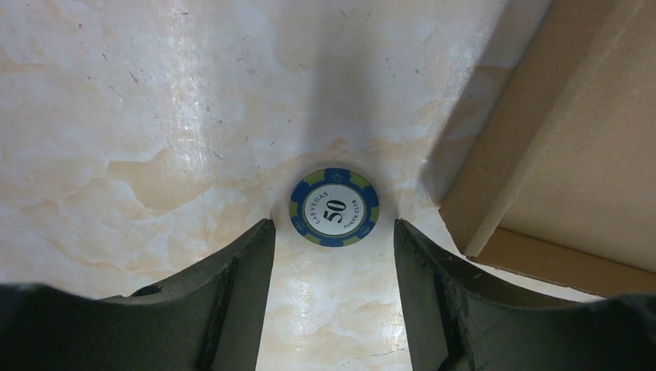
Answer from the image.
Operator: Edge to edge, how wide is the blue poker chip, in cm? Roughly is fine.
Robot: Something like 4 cm.
